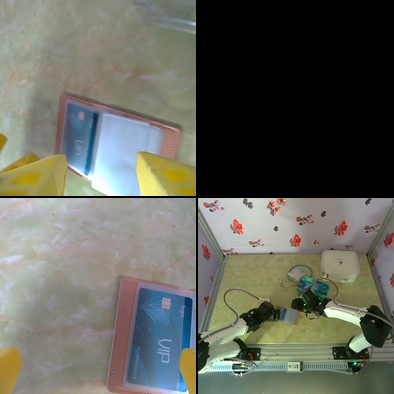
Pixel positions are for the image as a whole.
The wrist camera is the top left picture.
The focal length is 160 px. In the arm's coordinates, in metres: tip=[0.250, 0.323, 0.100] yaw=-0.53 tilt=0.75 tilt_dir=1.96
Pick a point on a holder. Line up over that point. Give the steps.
Holder: at (168, 141)
Going straight down, the gripper lands at: (150, 133)
Offset right in the image ~ 0.017 m
Offset up in the image ~ -0.007 m
Image right, in the arm's axes = (cos(yaw), sin(yaw)) = (cos(-0.53), sin(-0.53)) = (0.863, -0.506)
Image up, in the arm's axes = (-sin(yaw), cos(yaw)) = (0.506, 0.863)
Move = offset right * image right + offset up * image up = 0.017 * (0.863, -0.506) + (-0.007) * (0.506, 0.863) = (0.011, -0.015) m
Target = tip + move = (0.250, 0.323) + (0.011, -0.015) = (0.261, 0.308) m
Distance to move = sqrt(0.011**2 + (-0.015)**2) = 0.019 m
Lined up already (within 0.02 m)? 0.019 < 0.02, so yes
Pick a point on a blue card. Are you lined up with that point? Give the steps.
Blue card: at (80, 134)
Going straight down, the gripper lands at: (150, 133)
Offset right in the image ~ -0.093 m
Offset up in the image ~ -0.013 m
Image right, in the arm's axes = (cos(yaw), sin(yaw)) = (cos(-0.53), sin(-0.53)) = (0.863, -0.506)
Image up, in the arm's axes = (-sin(yaw), cos(yaw)) = (0.506, 0.863)
Move = offset right * image right + offset up * image up = -0.093 * (0.863, -0.506) + (-0.013) * (0.506, 0.863) = (-0.087, 0.036) m
Target = tip + move = (0.250, 0.323) + (-0.087, 0.036) = (0.163, 0.359) m
Distance to move = sqrt((-0.087)**2 + 0.036**2) = 0.094 m
Lined up (within 0.02 m)? 0.094 >= 0.02, so no
